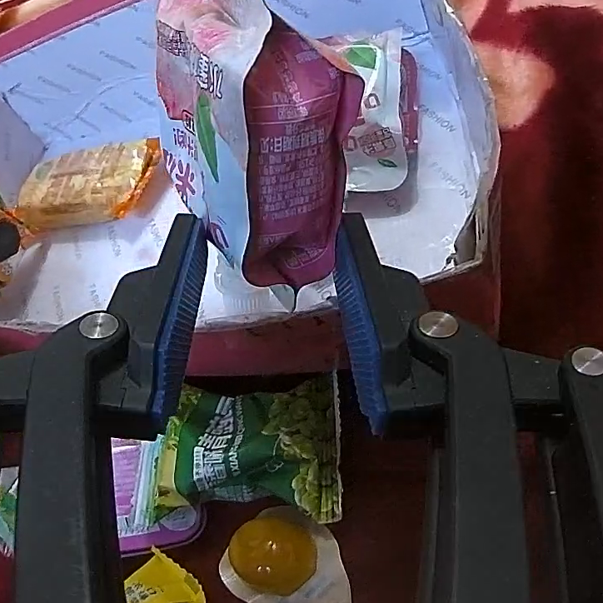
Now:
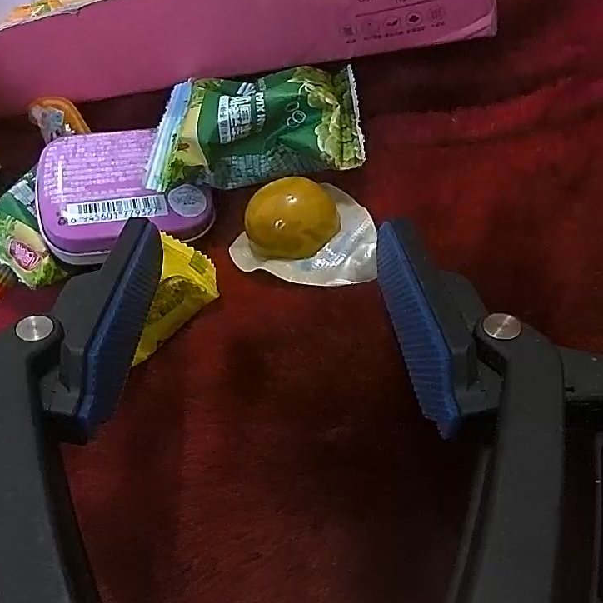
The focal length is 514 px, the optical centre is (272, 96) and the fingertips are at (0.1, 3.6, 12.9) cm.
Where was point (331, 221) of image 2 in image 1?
[307, 565]
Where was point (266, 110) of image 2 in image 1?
[240, 466]
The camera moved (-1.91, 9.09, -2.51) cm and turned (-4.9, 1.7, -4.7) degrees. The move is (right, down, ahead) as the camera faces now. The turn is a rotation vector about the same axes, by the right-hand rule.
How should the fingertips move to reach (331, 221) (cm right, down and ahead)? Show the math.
In image 1: (307, 565)
Lens distortion: too large to triangulate
Depth by eye ~ 13.2 cm
Right of the camera = (x - centre x) * depth / focal length = (331 - 272) * 13.2 / 514 = 1.5 cm
Down from the camera = (y - centre y) * depth / focal length = (221 - 96) * 13.2 / 514 = 3.2 cm
Offset = (right, down, depth) - fingertips = (1.5, 3.2, 13.2) - (0.1, 3.6, 12.9) = (1.4, -0.4, 0.3) cm
Between the fingers? yes
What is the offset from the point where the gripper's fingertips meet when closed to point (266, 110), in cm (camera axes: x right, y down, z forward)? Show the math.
In image 1: (240, 466)
Lens distortion: too large to triangulate
Depth by eye ~ 15.3 cm
Right of the camera = (x - centre x) * depth / focal length = (266 - 272) * 15.3 / 514 = -0.2 cm
Down from the camera = (y - centre y) * depth / focal length = (110 - 96) * 15.3 / 514 = 0.4 cm
Offset = (right, down, depth) - fingertips = (-0.2, 0.4, 15.3) - (0.1, 3.6, 12.9) = (-0.3, -3.2, 2.4) cm
Between the fingers? no
